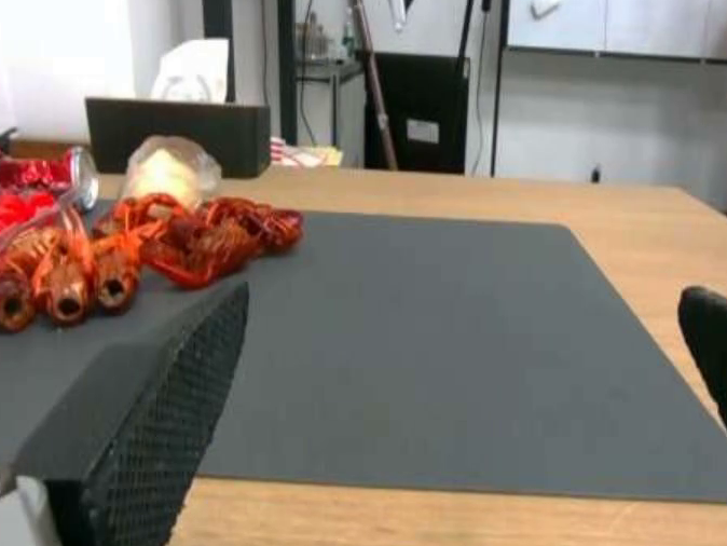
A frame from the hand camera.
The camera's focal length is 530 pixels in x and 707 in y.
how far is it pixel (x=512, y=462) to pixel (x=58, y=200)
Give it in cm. 48.2 cm
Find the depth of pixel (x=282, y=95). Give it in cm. 146.2 cm
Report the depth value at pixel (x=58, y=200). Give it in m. 0.535 m
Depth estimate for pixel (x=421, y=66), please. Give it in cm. 271.0 cm
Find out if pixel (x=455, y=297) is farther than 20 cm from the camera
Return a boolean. true
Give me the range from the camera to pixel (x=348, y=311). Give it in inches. 15.1 in
